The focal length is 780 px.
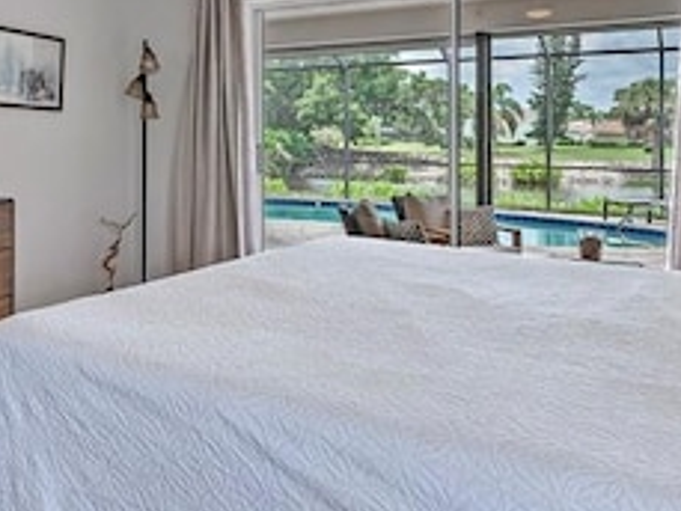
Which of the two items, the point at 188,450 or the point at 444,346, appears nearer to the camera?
the point at 188,450

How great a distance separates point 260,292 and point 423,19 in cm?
275

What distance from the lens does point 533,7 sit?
4.32 m

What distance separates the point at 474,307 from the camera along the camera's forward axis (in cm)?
219

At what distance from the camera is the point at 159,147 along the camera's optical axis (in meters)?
4.95

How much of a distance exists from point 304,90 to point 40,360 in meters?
3.48

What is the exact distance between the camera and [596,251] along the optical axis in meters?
4.32

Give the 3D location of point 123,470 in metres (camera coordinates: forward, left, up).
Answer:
(1.48, 0.41, -0.40)

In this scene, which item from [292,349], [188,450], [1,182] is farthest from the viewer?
[1,182]

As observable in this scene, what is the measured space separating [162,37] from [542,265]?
9.75 ft

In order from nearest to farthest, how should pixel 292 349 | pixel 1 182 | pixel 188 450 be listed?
1. pixel 188 450
2. pixel 292 349
3. pixel 1 182

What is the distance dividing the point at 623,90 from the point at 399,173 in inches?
46.5

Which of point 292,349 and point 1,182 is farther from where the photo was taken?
point 1,182

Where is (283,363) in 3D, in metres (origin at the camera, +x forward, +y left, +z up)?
(1.58, 0.12, -0.20)

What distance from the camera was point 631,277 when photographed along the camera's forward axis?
270 cm

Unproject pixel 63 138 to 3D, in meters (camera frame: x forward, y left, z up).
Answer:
(4.47, 1.67, 0.70)

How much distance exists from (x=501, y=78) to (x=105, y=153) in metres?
2.39

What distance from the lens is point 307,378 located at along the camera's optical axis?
151 centimetres

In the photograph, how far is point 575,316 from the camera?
216 centimetres

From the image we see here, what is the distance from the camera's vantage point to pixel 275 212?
499 cm

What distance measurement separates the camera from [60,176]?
177 inches

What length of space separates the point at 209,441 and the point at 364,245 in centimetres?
180
